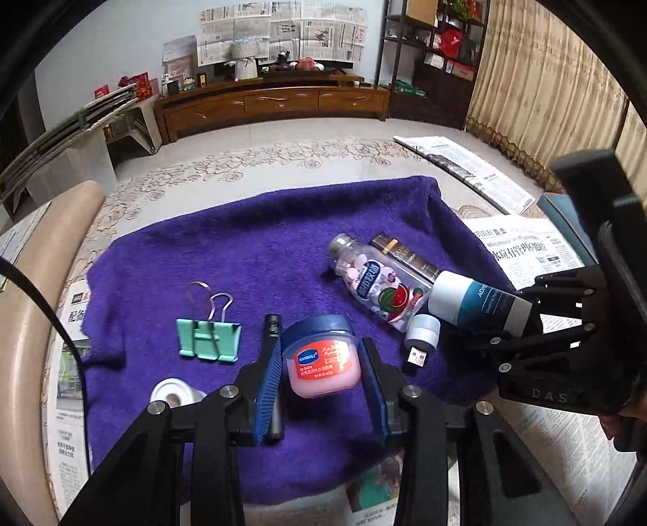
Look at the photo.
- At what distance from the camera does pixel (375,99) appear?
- 1605mm
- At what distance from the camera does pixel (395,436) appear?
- 61mm
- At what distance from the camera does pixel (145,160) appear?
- 1297mm
